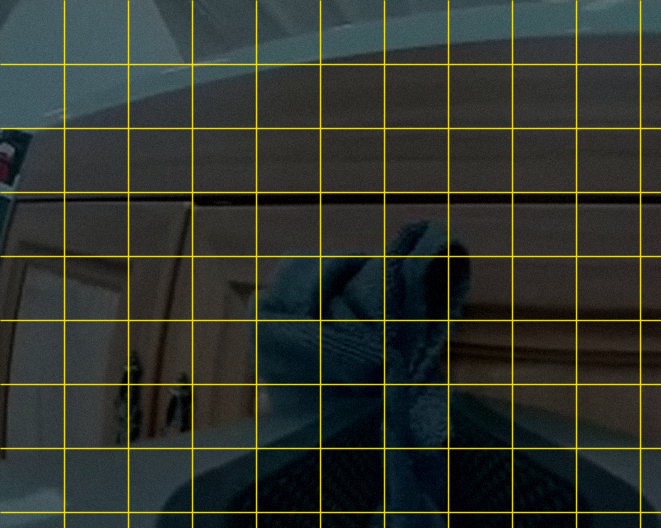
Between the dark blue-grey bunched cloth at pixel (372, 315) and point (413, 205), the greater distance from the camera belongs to point (413, 205).
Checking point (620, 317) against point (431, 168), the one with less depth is point (620, 317).
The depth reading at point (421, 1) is 5709 mm.
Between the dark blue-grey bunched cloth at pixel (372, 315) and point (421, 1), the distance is 7578 mm.
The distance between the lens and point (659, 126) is 91 mm.
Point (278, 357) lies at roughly 121 mm from the camera.
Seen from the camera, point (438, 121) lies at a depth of 132 mm.
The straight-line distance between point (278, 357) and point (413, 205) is 70 mm.
